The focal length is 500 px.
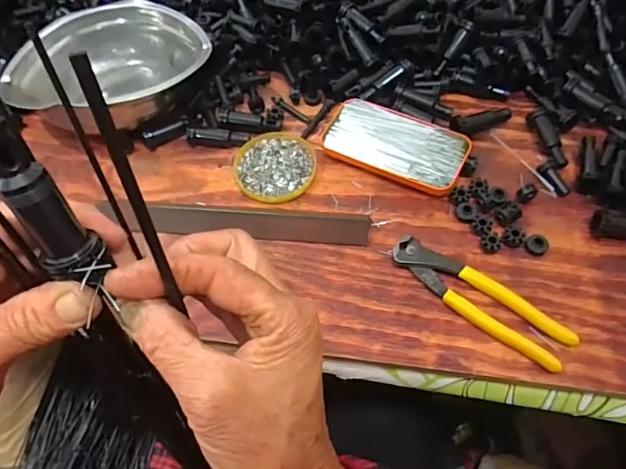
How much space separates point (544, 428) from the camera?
1.023 m

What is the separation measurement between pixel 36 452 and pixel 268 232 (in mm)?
856

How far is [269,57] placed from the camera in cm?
59.5

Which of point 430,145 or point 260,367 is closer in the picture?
point 260,367

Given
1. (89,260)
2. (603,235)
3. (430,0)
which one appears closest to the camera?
(89,260)

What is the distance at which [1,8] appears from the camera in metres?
0.646

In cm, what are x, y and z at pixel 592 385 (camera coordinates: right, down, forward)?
(22.4, 12.1, 39.3)

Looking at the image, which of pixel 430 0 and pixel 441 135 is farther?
pixel 430 0

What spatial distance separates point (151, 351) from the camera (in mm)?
212

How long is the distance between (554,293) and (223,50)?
1.445 feet

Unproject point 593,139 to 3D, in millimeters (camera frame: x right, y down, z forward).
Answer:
(289, -98, 508)

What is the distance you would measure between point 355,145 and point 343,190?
50mm

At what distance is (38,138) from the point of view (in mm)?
578

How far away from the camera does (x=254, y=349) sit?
0.216 metres

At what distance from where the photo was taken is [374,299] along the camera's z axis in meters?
0.445

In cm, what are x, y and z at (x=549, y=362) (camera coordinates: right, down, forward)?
(19.1, 10.4, 39.9)

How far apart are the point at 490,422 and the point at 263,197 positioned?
84.1 cm

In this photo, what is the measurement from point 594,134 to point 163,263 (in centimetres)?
49.0

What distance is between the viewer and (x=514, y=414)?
1063 millimetres

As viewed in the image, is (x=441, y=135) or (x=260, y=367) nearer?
(x=260, y=367)

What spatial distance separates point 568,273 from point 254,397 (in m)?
0.350

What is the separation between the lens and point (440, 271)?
45.0 cm

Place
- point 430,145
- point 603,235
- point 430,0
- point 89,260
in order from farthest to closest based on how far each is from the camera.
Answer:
point 430,0 → point 430,145 → point 603,235 → point 89,260
